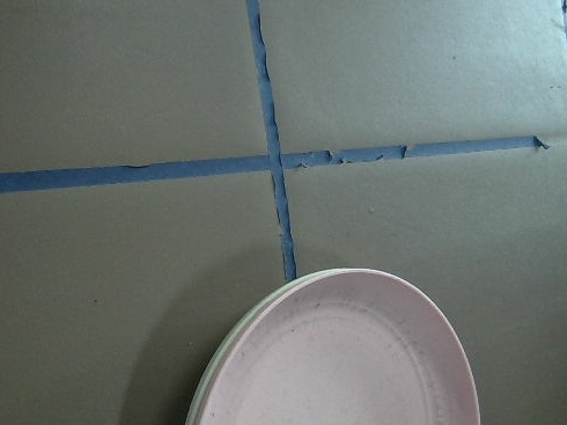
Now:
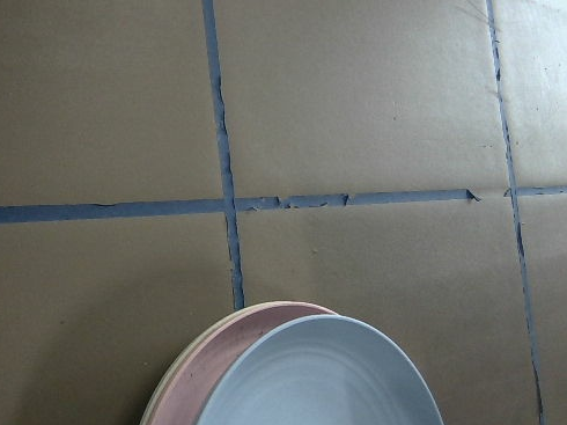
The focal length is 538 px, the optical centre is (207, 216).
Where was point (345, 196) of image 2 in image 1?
[402, 147]
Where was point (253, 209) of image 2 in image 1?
[303, 165]
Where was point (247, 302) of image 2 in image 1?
[299, 271]
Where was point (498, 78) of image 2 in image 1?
[564, 9]
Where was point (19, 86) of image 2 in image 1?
[31, 31]
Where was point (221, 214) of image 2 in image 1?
[267, 173]
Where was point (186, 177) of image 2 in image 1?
[226, 132]
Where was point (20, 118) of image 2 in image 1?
[35, 69]
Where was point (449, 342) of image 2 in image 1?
[518, 306]
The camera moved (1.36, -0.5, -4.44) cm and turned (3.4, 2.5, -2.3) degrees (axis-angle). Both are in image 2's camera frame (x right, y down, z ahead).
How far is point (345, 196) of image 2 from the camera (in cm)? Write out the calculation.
In image 1: (402, 147)
Lens distortion: small
With the camera's turn undone = (402, 147) rotated by (-3.4, -2.5, 2.3) degrees = (377, 187)
Disparity in x = 377 - 345 = 32 px
Pixels from centre = 377 - 207 = 170 px
Depth = (focal length · move right - pixels from centre · move ahead) / disparity = (538 · 1.36 - 170 · (-4.44)) / 32 = (731.68 - (-754.8)) / 32 = 1486.48 / 32 = 46.5 cm
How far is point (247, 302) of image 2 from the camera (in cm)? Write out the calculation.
In image 1: (299, 271)
Lens distortion: small
With the camera's turn undone = (299, 271) rotated by (-3.4, -2.5, 2.3) degrees = (273, 306)
Disparity in x = 273 - 247 = 26 px
Pixels from centre = 273 - 207 = 66 px
Depth = (focal length · move right - pixels from centre · move ahead) / disparity = (538 · 1.36 - 66 · (-4.44)) / 26 = (731.68 - (-293.04)) / 26 = 1024.72 / 26 = 39.4 cm
